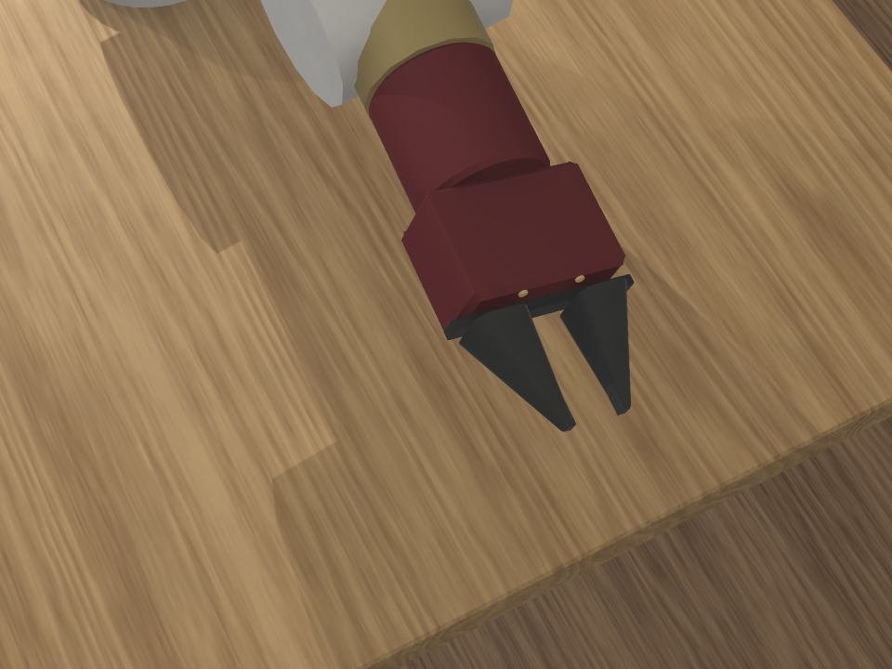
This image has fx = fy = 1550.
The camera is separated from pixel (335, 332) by 92.8 centimetres.
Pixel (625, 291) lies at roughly 78.5 centimetres from the camera.
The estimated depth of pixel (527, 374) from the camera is 74.9 centimetres.
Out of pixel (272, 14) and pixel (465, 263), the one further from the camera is pixel (272, 14).
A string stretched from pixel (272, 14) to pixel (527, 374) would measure 26.9 centimetres.
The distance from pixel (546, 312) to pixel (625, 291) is 4.1 centimetres.
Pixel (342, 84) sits 81.5 centimetres from the camera.
